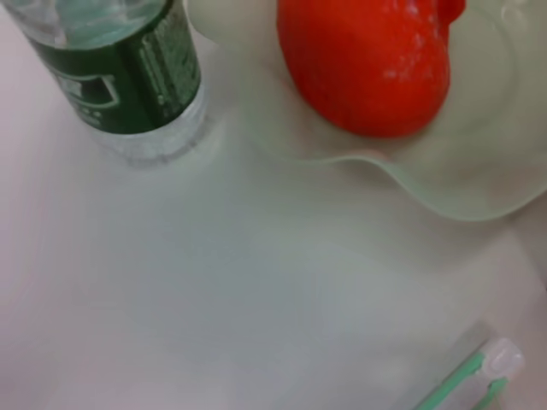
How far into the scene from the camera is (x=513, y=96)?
255 millimetres

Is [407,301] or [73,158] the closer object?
[407,301]

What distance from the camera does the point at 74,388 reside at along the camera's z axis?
0.21 m

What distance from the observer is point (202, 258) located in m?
0.23

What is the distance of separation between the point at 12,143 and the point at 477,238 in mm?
224

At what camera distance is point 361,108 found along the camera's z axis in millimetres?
215

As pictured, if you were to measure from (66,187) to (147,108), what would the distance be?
0.214ft

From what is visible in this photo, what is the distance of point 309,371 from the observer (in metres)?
0.21

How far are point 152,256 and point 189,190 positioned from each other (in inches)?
1.40

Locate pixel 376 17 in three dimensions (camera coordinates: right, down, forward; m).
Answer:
(0.036, -0.071, 0.195)

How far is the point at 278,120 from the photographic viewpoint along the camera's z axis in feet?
0.69

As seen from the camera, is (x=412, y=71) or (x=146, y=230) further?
(x=146, y=230)

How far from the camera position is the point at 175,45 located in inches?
7.82

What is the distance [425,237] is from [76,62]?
0.514 feet

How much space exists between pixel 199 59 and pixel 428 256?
6.06 inches

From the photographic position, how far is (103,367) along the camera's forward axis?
0.21m

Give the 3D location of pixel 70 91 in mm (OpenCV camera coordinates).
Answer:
(-81, -44, 202)

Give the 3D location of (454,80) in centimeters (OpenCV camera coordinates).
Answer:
(8.7, -6.3, 26.0)

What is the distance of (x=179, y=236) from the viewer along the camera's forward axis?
0.23m

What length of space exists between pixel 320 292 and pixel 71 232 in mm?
115
